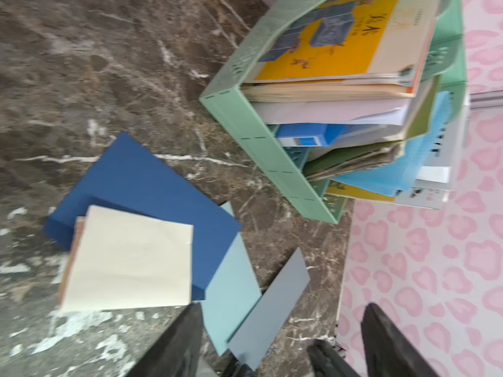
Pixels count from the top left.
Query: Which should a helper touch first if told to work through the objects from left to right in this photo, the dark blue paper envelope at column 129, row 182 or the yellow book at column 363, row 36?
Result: the dark blue paper envelope
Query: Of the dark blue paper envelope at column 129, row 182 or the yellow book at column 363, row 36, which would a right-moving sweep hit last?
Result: the yellow book
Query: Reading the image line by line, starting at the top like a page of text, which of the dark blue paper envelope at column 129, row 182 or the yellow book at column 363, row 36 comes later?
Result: the dark blue paper envelope
